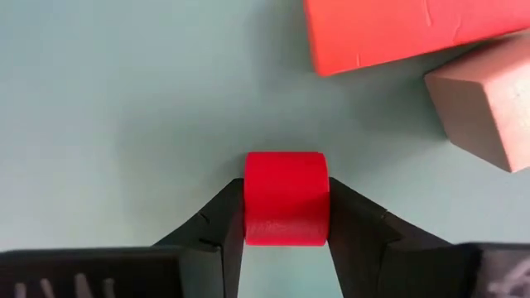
Before the grasp: does the deep red block @ (286, 191) fit within a 0.04 m grip aperture?
Answer:
Yep
What is the distance between the camera and the deep red block @ (286, 191)? A rough figure will do. Answer in a sentence.
Answer:
Looking through the camera, the deep red block @ (286, 191) is about 0.09 m away.
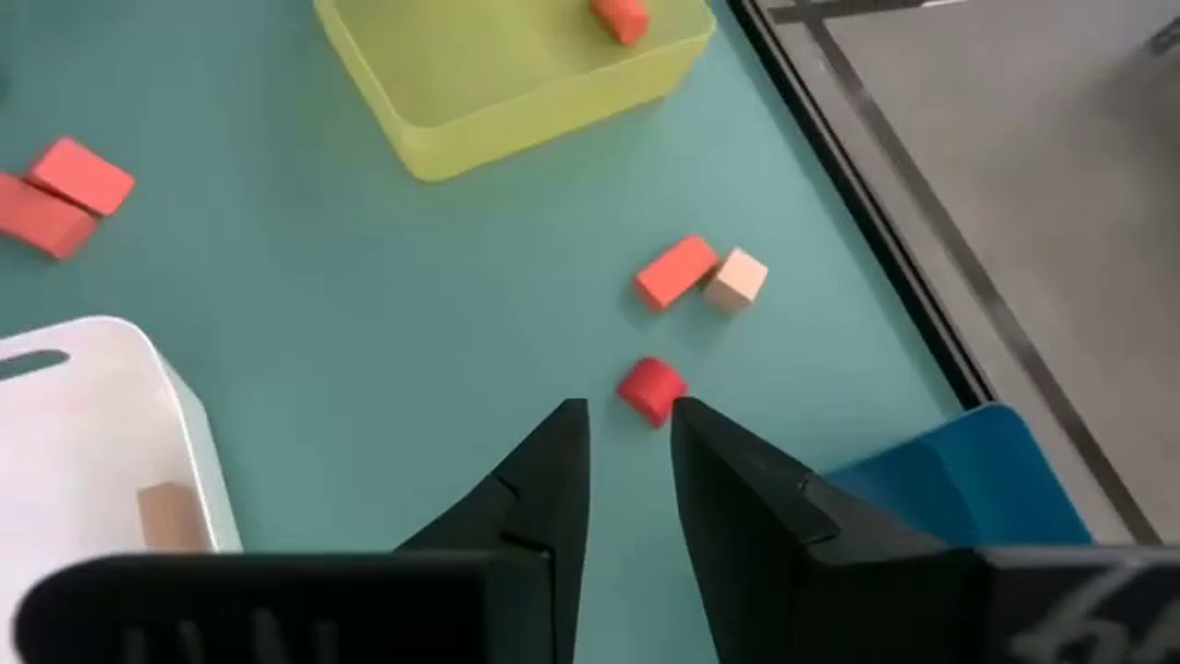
Before the grasp: does the pale tan block @ (731, 292) fit within a 0.08 m grip aperture?
Answer:
Yep
What is the distance between the camera and the pale tan block @ (731, 292)? A rough figure will do. Answer in a sentence.
Answer:
Looking through the camera, the pale tan block @ (731, 292) is about 0.41 m away.
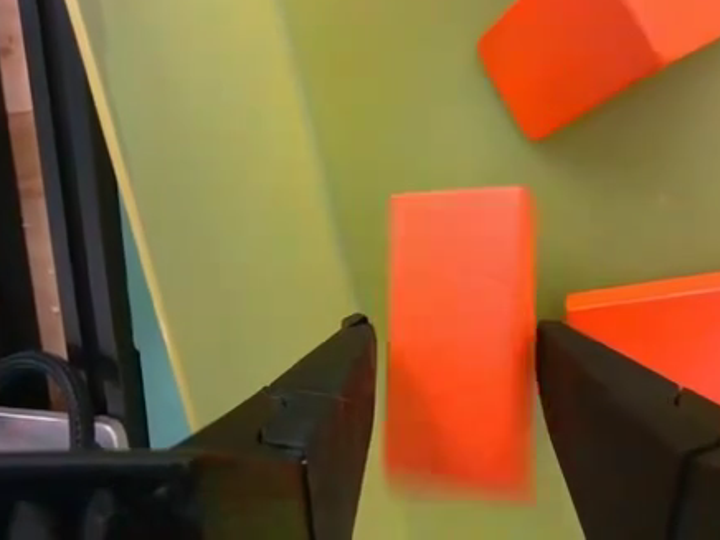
Before the grasp: does the red block @ (461, 236) fit within a 0.01 m grip aperture?
Answer:
Nope
What is the distance between the camera and the red block @ (461, 236)? A rough figure will do. Answer in a sentence.
Answer:
Looking through the camera, the red block @ (461, 236) is about 0.10 m away.
